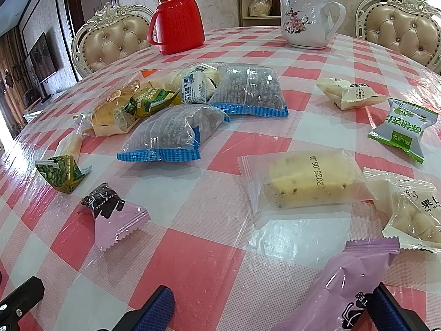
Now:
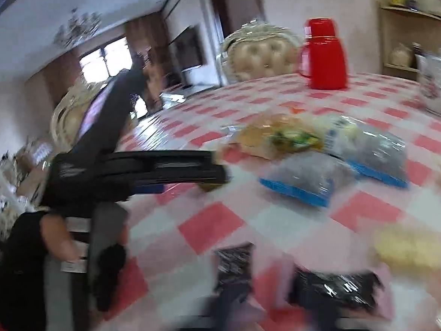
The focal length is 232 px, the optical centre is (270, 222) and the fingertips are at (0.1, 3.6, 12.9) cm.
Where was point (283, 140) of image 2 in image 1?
[137, 105]
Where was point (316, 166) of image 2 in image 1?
[176, 118]
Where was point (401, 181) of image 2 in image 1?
[280, 110]
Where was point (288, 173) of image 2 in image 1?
[146, 136]
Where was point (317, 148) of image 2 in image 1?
[176, 103]
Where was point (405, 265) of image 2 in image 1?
[315, 192]
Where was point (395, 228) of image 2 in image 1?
[289, 156]
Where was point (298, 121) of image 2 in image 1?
[151, 83]
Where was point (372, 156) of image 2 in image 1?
[240, 92]
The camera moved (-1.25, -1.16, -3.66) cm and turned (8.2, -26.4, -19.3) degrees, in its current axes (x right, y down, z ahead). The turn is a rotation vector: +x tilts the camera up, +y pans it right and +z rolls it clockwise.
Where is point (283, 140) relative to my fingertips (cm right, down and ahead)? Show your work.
Same point in image 1: (137, 105)
Lens distortion: too large to triangulate
Estimated depth ≈ 28.0 cm
Right of the camera ≈ 1.6 cm
Down from the camera ≈ -10.5 cm
Offset = (right, down, depth) - fingertips = (1.6, -10.5, 28.0) - (0.1, 3.6, 12.9) = (1.5, -14.1, 15.1) cm
Is that point where the fingertips would close? no
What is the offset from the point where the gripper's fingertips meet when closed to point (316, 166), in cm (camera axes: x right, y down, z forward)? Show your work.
Same point in image 1: (176, 118)
Lens distortion: too large to triangulate
Estimated depth ≈ 21.9 cm
Right of the camera ≈ 4.5 cm
Down from the camera ≈ -5.5 cm
Offset = (right, down, depth) - fingertips = (4.5, -5.5, 21.9) - (0.1, 3.6, 12.9) = (4.4, -9.1, 9.0) cm
Is that point where the fingertips would close? no
